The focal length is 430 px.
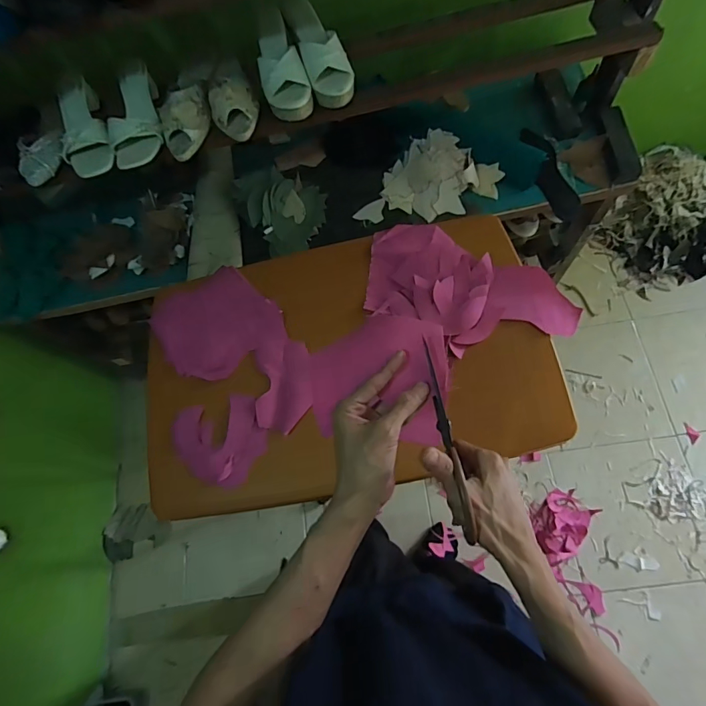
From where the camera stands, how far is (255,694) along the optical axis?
1.088 feet

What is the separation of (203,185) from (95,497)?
3.471 feet

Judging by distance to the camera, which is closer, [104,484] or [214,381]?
[214,381]

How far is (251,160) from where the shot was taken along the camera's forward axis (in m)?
1.069

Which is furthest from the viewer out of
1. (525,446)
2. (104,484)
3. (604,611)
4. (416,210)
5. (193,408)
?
(104,484)

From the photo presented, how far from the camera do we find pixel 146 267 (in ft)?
3.299

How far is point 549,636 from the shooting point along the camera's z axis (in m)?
0.359

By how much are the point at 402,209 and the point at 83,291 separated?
79.4cm

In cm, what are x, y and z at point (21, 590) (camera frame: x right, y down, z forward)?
(-82.8, 59.3, 106.9)

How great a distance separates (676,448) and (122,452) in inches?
71.55

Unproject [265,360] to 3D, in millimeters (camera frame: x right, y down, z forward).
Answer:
(-163, 13, 801)

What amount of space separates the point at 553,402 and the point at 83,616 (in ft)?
4.580

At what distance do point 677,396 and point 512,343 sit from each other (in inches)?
38.76

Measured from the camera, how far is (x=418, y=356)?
44.1 centimetres

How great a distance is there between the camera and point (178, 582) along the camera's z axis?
135.5cm

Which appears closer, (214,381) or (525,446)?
(525,446)

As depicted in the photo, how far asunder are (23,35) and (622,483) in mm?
1676

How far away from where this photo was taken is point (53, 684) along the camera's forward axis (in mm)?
1100

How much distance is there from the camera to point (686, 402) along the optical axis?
134.6 centimetres

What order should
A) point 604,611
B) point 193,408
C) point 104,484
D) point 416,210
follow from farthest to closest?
1. point 104,484
2. point 604,611
3. point 416,210
4. point 193,408

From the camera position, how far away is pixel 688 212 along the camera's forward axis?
4.973 ft

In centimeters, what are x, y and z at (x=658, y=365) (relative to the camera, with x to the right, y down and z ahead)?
(99.2, 4.0, 138.9)

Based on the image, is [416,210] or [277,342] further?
[416,210]
